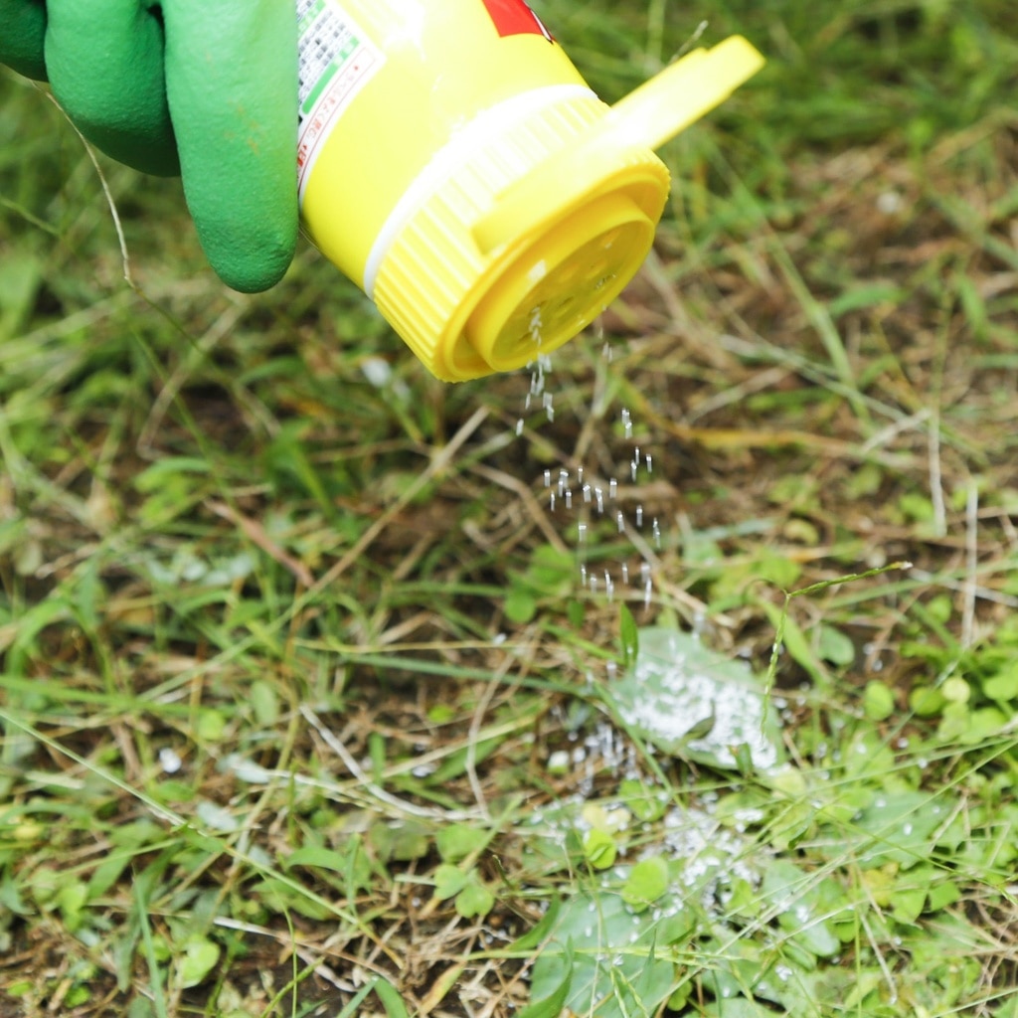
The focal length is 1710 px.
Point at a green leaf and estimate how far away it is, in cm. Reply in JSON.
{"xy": [319, 858], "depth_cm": 47.2}
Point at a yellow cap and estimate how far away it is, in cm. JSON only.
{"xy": [543, 221], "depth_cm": 39.2}
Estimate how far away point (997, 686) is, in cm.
48.8
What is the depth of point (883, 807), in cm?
47.4
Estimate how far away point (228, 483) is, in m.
0.576
